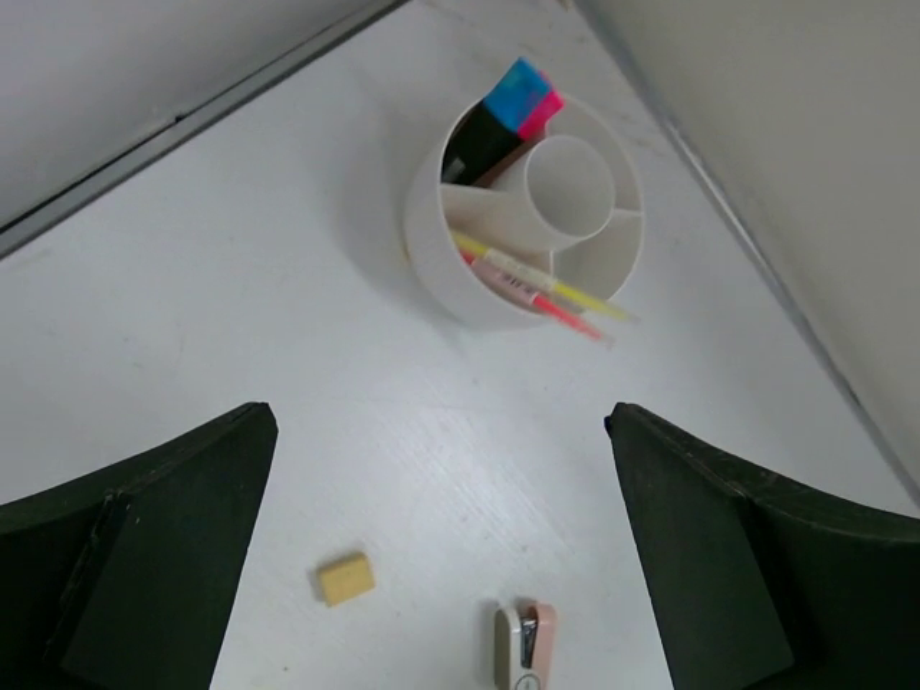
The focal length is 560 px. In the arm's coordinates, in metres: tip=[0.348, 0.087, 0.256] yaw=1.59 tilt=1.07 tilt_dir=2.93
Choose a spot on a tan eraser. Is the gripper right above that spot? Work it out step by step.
Tan eraser: at (347, 578)
Spot straight below the gripper: (308, 423)
Offset right in the picture: about 0.026 m
Offset up in the picture: about -0.100 m
Picture right, in the arm's axes = (cos(yaw), sin(yaw)) = (cos(1.59), sin(1.59)) = (-0.019, 1.000)
Picture up, in the arm's axes = (-sin(yaw), cos(yaw)) = (-1.000, -0.019)
Move = offset right * picture right + offset up * picture up = 0.026 * (-0.019, 1.000) + (-0.100) * (-1.000, -0.019) = (0.100, 0.028) m
Goal = tip + move = (0.348, 0.087) + (0.100, 0.028) = (0.448, 0.115) m
Distance to move = sqrt(0.100^2 + 0.028^2) = 0.104 m
Lined up (within 0.02 m)? 0.104 >= 0.02, so no
